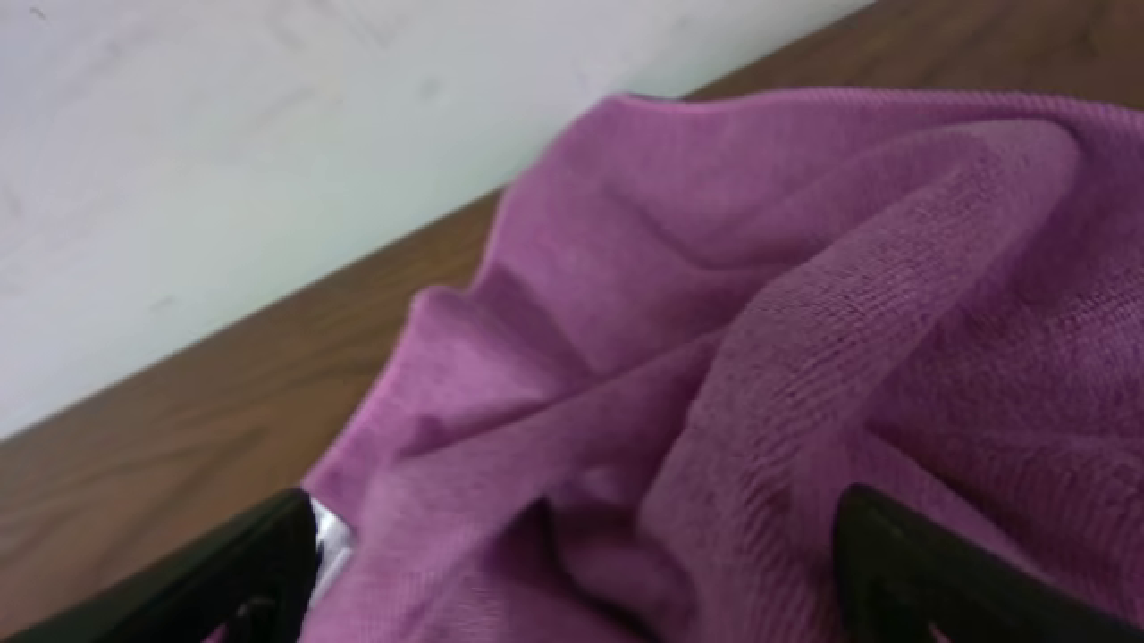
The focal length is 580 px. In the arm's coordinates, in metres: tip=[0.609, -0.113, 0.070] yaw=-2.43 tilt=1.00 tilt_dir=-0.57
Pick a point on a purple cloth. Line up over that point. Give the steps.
Purple cloth: at (558, 484)
Where the gripper would land: (682, 574)
Error right in the picture ≈ -0.021 m
Error up in the picture ≈ 0.018 m
Picture right, in the arm's axes = (cos(yaw), sin(yaw)) = (cos(-2.43), sin(-2.43)) = (-0.757, -0.653)
Picture up, in the arm's axes = (-sin(yaw), cos(yaw)) = (0.653, -0.757)
Move = error right · picture right + error up · picture up = -0.021 · (-0.757, -0.653) + 0.018 · (0.653, -0.757) = (0.028, 0.000) m
Goal = tip + move = (0.609, -0.113) + (0.028, 0.000) = (0.637, -0.113) m
Distance to move = √(0.028² + 0.000²) = 0.028 m
Lined up before moving (within 0.02 m)? 0.028 ≥ 0.02, so no
